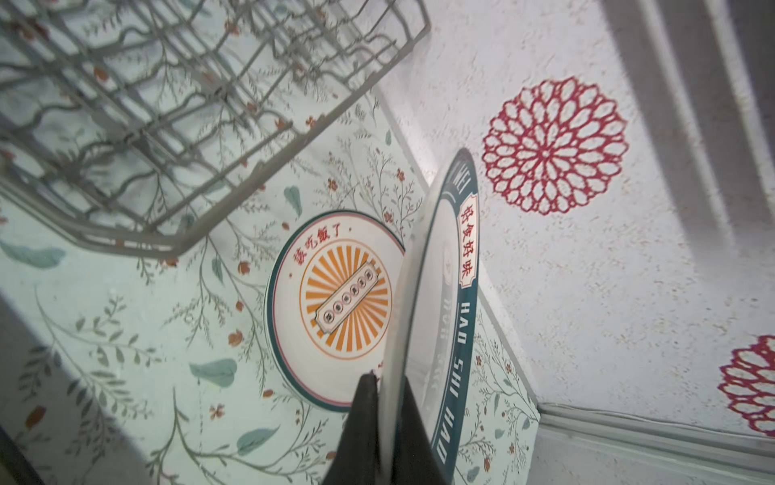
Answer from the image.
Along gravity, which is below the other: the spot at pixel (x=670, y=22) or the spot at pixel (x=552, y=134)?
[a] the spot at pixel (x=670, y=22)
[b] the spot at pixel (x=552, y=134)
b
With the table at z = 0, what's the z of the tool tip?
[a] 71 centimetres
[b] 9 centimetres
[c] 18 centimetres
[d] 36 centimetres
c
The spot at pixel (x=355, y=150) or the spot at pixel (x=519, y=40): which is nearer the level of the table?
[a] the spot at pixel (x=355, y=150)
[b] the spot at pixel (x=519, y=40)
a
